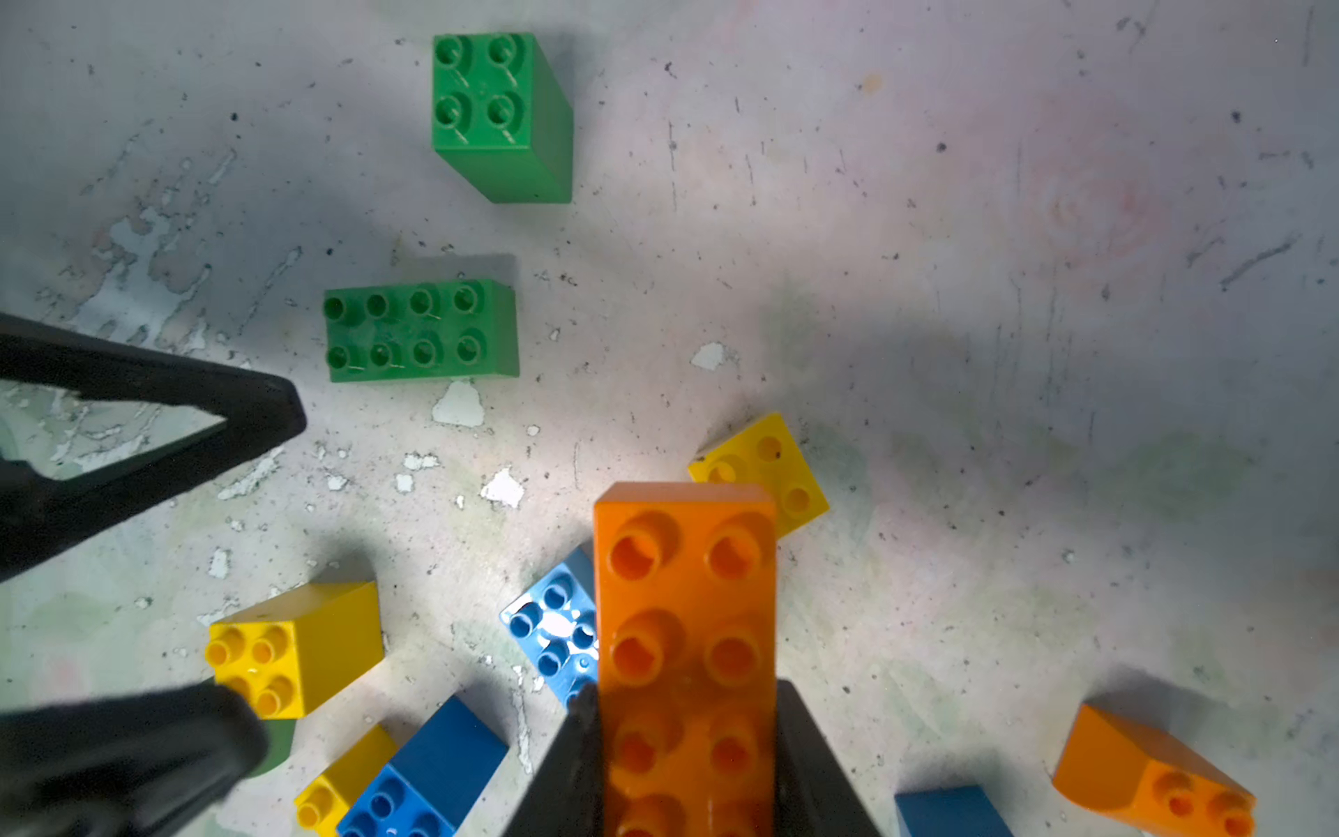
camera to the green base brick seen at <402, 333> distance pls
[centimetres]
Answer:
around 16.6 centimetres
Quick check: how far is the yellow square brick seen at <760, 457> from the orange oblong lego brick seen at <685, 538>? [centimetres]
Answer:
around 6.6 centimetres
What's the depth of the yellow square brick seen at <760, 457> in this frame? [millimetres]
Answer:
around 138 millimetres
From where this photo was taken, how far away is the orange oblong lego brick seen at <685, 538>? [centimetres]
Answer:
around 7.7 centimetres
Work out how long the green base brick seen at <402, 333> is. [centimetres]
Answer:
around 6.6 centimetres
